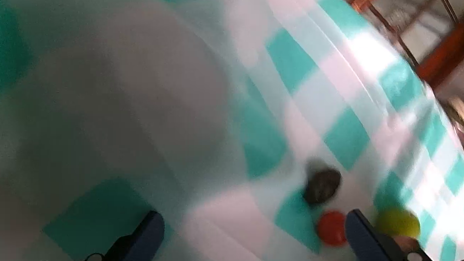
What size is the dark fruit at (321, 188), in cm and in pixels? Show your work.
Real size: about 4.0 cm
Endpoints: (316, 206), (328, 166)
Size in the image = sqrt((328 - 316)^2 + (206 - 166)^2) = 42 px
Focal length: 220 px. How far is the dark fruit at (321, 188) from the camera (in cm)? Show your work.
Distance from the camera = focal length * real size / size in the image = 220 * 4.0 / 42 = 21.0 cm
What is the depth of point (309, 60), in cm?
21.2
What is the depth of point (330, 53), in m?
0.216
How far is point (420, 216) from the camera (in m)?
0.260
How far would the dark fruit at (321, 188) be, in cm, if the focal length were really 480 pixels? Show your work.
Distance from the camera = focal length * real size / size in the image = 480 * 4.0 / 42 = 45.7 cm
